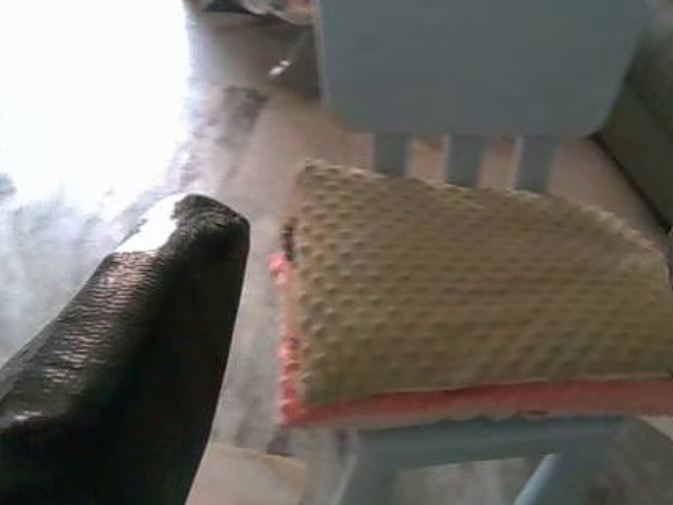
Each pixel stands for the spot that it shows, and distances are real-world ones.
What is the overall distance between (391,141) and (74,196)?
778 millimetres

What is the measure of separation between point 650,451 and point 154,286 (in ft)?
3.556

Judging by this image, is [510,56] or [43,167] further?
[43,167]

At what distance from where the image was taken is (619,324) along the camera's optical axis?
0.632 m

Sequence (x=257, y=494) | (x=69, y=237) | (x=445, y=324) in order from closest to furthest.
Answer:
1. (x=445, y=324)
2. (x=257, y=494)
3. (x=69, y=237)

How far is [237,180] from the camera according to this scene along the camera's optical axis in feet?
4.480

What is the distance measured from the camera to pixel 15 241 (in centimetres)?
122.3

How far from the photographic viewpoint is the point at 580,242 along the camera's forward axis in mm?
714

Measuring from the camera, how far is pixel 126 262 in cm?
7.9

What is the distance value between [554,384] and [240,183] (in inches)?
34.48

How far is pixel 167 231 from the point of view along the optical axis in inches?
3.49

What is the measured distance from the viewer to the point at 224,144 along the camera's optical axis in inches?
56.73

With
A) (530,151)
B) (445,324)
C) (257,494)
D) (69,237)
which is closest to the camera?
(445,324)

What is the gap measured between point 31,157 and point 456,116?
3.175 ft

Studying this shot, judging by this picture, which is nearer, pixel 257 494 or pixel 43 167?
pixel 257 494

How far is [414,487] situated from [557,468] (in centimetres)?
23.2

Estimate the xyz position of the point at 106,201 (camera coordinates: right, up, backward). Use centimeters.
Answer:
(-42.5, 9.7, -130.4)

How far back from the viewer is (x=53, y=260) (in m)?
1.198

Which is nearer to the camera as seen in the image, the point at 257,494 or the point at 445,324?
the point at 445,324

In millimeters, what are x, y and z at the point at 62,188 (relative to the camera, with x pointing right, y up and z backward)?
(-512, 123, -1321)

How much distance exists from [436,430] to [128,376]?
24.74 inches

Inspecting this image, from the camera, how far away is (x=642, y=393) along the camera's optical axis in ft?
2.088

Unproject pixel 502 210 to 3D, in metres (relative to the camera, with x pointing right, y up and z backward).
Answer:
(0.189, 0.048, -0.741)
